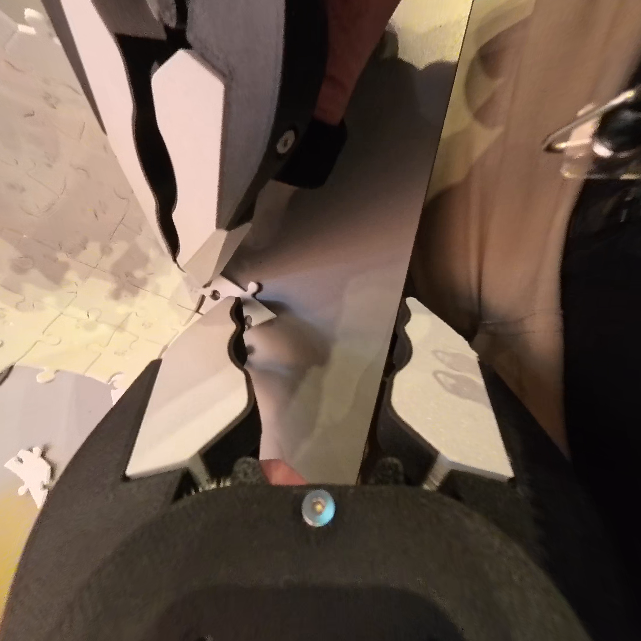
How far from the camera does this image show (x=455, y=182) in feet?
0.47

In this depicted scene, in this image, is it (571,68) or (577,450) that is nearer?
(577,450)

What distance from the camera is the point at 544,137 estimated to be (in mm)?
120

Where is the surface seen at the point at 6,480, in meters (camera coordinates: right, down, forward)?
(-0.213, 0.109, 0.183)

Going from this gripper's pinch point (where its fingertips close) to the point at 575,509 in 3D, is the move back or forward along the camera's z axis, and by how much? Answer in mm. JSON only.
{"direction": "back", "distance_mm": 91}

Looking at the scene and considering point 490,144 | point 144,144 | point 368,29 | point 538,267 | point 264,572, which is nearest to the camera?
point 264,572

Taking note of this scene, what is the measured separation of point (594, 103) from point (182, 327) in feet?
0.69

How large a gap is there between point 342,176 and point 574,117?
0.327 feet

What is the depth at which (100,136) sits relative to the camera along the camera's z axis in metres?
0.12

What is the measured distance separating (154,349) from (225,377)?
0.08m

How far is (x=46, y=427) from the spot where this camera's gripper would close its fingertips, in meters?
0.20

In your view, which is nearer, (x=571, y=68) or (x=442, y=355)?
(x=442, y=355)

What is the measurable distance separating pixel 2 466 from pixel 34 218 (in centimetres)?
18.3

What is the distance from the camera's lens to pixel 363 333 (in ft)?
0.42

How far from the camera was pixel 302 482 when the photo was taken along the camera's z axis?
129mm

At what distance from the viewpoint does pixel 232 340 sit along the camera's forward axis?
0.10 meters

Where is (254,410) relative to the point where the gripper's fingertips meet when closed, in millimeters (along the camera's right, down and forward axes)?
(-18, 35, -70)

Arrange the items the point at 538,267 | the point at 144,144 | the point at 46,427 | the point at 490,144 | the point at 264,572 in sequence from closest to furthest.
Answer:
the point at 264,572
the point at 144,144
the point at 538,267
the point at 490,144
the point at 46,427

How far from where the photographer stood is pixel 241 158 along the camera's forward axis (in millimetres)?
66

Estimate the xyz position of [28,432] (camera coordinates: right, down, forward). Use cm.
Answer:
(-19.4, 7.4, 17.9)

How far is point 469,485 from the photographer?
0.184 feet

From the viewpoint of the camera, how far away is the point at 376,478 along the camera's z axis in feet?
0.19

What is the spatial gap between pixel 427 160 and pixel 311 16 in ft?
0.30

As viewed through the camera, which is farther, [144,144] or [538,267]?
[538,267]

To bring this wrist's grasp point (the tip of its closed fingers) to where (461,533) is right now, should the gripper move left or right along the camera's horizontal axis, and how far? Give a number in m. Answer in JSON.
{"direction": "right", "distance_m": 0.024}

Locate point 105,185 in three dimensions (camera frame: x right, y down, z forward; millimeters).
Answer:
(-104, -66, 130)
